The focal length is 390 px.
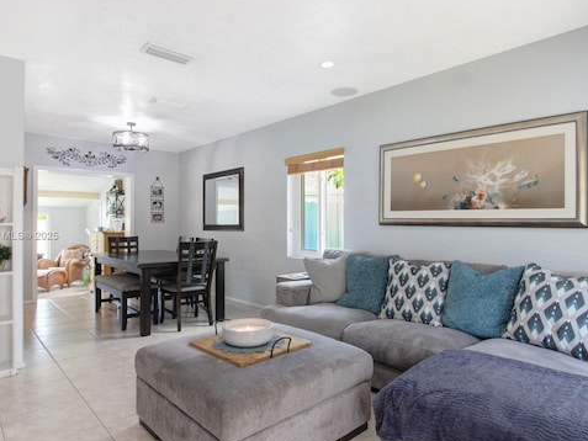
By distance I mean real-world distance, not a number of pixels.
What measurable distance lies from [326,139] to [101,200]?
21.9 ft

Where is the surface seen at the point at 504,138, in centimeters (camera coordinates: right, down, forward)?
(157, -61, 290)

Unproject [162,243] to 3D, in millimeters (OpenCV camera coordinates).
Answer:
(-2359, 415, 6918)

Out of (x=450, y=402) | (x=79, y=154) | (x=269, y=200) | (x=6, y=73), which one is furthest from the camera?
(x=79, y=154)

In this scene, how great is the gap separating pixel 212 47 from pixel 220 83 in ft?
2.40

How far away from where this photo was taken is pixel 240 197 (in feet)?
18.1

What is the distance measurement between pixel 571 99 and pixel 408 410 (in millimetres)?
2352

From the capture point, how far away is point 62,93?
3918 mm

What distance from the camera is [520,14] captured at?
7.97ft

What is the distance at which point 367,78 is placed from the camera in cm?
345

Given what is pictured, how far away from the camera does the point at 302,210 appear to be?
15.7ft

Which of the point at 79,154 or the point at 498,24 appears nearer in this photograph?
the point at 498,24

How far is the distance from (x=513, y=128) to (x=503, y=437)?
2277 mm

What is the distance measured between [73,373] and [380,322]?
92.7 inches

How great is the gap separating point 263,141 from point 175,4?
2.84 m

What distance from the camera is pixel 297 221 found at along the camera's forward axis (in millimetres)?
4789

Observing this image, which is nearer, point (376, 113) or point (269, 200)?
point (376, 113)

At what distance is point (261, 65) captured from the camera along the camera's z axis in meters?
3.23

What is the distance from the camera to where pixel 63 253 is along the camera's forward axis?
799 centimetres

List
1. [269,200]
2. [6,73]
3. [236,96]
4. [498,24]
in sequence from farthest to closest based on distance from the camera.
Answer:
[269,200] → [236,96] → [6,73] → [498,24]

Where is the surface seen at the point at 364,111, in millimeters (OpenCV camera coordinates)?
(694, -1073, 3880)

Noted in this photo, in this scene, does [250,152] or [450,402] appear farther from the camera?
[250,152]

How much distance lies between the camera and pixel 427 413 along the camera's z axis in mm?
1521
